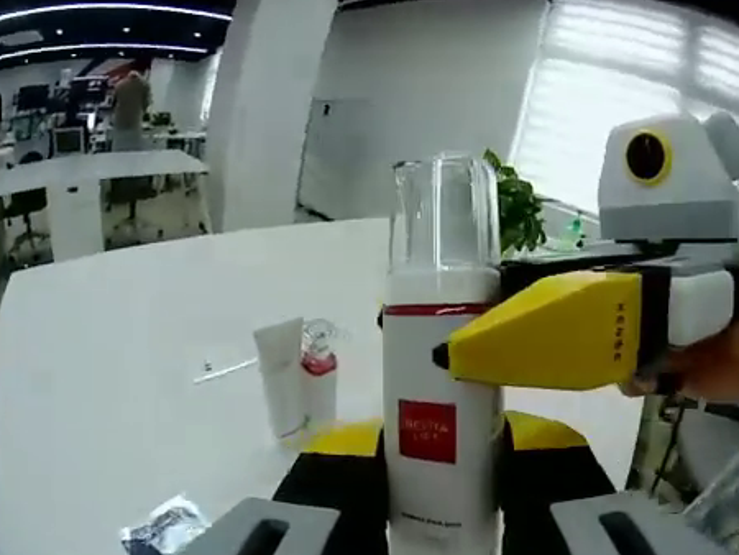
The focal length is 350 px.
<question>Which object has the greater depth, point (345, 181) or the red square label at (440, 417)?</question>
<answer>Point (345, 181), by depth.</answer>
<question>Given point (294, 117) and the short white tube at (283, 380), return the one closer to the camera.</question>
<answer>The short white tube at (283, 380) is closest.</answer>
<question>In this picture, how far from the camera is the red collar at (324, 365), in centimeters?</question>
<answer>37.7 cm from the camera.</answer>
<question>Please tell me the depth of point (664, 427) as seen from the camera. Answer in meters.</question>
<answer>That's 1.244 m.</answer>
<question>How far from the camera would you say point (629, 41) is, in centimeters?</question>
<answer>Approximately 139.3 cm.</answer>
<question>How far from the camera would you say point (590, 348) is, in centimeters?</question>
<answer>Close to 6.1 cm.</answer>
